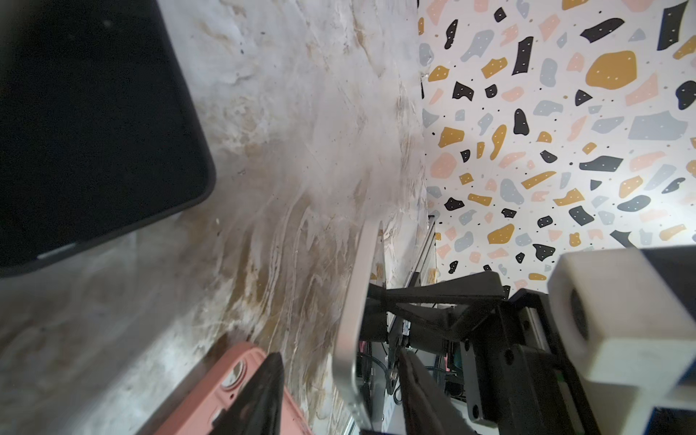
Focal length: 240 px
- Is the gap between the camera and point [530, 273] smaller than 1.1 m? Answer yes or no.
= yes
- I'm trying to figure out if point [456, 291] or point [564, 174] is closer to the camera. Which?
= point [456, 291]
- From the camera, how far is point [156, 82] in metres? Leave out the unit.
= 0.087
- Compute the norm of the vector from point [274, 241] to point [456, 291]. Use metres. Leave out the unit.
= 0.119
